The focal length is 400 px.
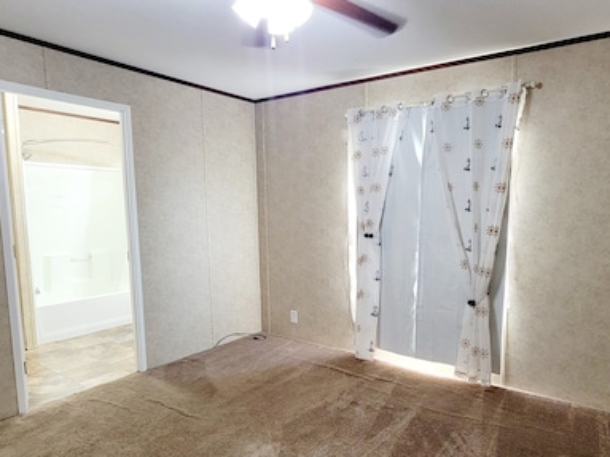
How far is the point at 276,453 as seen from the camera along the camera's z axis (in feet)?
7.25

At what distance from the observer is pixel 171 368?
349cm

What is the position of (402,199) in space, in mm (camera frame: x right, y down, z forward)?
(802, -227, 3187)

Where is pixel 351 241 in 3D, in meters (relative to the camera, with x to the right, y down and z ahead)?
(0.44, 0.12, 3.58)

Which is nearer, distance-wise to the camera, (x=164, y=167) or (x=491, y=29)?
(x=491, y=29)

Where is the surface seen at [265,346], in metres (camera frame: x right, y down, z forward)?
(-0.35, 1.14, 3.91)

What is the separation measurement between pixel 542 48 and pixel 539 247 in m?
1.30

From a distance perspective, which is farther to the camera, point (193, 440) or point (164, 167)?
point (164, 167)

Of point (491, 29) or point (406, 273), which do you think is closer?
point (491, 29)

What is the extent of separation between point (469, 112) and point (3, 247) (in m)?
3.15

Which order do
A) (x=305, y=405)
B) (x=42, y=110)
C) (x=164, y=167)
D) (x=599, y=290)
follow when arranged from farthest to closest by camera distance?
(x=42, y=110)
(x=164, y=167)
(x=305, y=405)
(x=599, y=290)

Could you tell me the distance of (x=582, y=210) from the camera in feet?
7.67

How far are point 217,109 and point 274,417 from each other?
8.96 ft

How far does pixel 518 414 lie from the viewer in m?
2.35

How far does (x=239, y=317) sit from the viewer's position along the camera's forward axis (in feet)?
13.6

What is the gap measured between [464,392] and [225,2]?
2.83 meters

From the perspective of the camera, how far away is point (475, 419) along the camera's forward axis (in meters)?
2.35

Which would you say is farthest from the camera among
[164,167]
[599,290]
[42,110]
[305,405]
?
[42,110]

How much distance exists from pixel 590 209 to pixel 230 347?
320 cm

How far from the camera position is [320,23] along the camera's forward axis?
238 cm

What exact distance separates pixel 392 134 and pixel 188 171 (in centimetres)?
180

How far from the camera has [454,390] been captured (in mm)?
2736

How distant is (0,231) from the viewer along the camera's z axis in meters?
2.78
